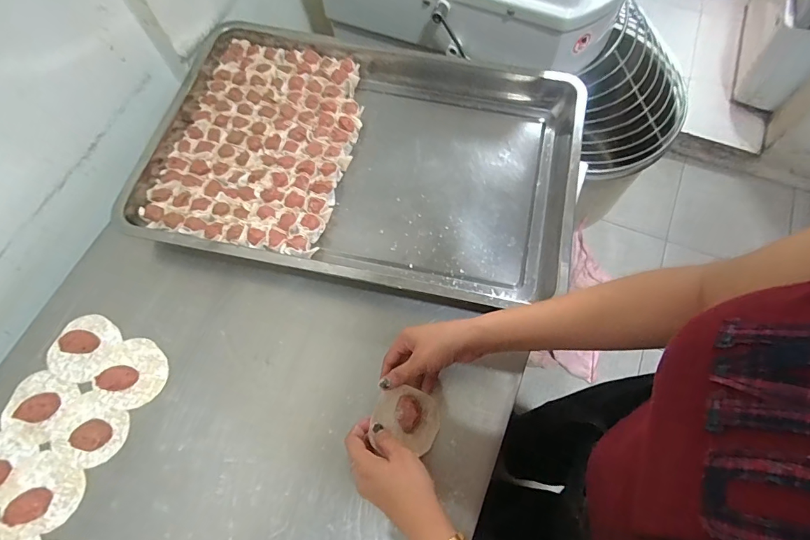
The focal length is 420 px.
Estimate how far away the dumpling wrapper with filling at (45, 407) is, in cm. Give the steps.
Opposite edges: (59, 377), (18, 436)
True span ~ 8.5 cm
Apparent span = sqrt((59 - 18)**2 + (436 - 377)**2) = 72 px
Distance from the camera = focal length * true span / apparent span = 420 * 8.5 / 72 = 49.6 cm
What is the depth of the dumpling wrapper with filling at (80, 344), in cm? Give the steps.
Opposite edges: (108, 319), (60, 378)
True span ~ 9.4 cm
Apparent span = sqrt((108 - 60)**2 + (378 - 319)**2) = 76 px
Distance from the camera = focal length * true span / apparent span = 420 * 9.4 / 76 = 51.9 cm
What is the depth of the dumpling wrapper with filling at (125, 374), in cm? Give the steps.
Opposite edges: (93, 378), (168, 378)
True span ~ 9.1 cm
Apparent span = 168 - 93 = 75 px
Distance from the camera = focal length * true span / apparent span = 420 * 9.1 / 75 = 51.0 cm
